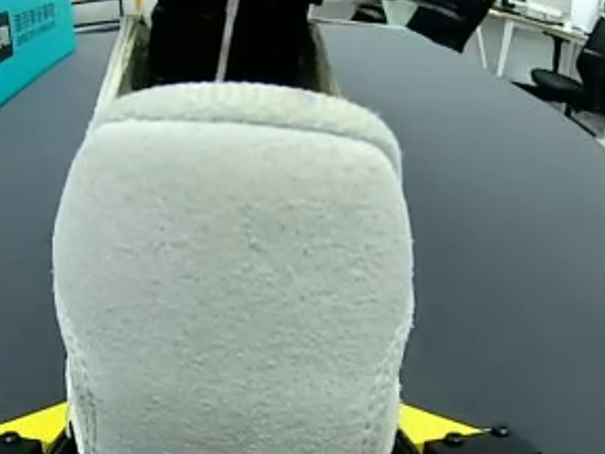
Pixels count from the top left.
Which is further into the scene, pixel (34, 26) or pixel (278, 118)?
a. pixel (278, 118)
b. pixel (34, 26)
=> b
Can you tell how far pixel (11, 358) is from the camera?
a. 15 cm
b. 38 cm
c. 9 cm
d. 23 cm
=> a
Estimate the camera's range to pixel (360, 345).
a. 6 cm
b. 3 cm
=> a
